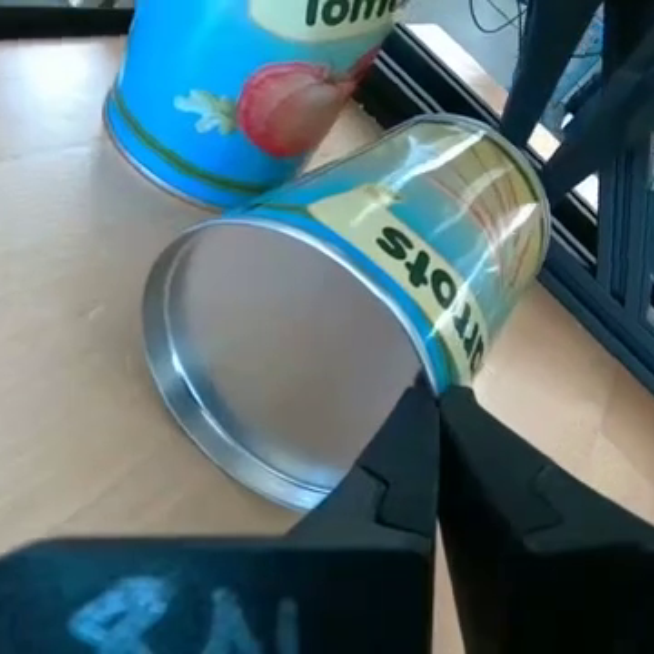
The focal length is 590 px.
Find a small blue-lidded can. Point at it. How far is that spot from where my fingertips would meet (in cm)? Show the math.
Where the fingertips would meet: at (437, 423), depth ≈ 10.9 cm
Small blue-lidded can: at (242, 71), depth ≈ 14.5 cm
Ahead = object depth − fingertip depth = 14.5 − 10.9 = 3.6 cm
Right of the fingertips ≈ -4.5 cm
Down from the fingertips ≈ -8.1 cm
Straight-line distance = √(ahead² + right² + down²) = √(3.6² + (-4.5)² + (-8.1)²) = 9.9 cm
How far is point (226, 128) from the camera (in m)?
0.16
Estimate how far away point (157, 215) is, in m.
0.17
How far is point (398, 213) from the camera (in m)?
0.12
